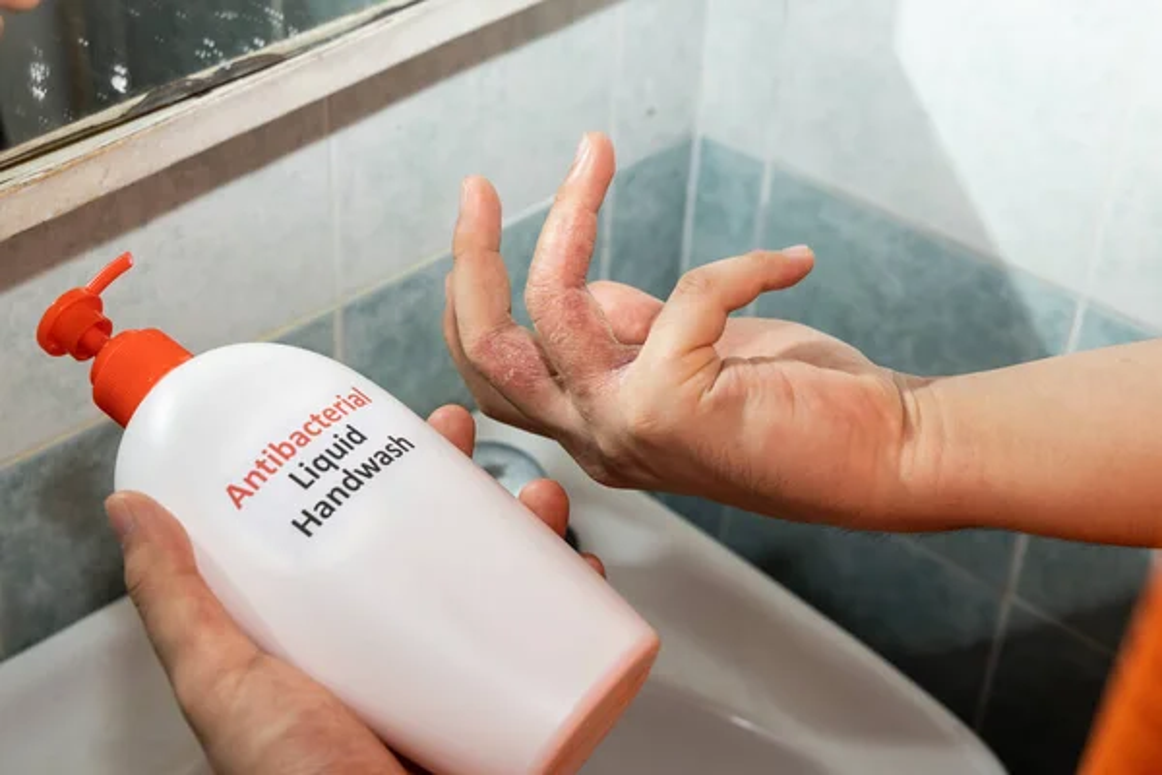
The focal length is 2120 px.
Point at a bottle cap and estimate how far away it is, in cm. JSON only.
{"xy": [109, 349], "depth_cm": 69.8}
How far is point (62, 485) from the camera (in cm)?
81.4
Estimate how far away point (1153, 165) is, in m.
0.871
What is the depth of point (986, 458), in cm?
73.0
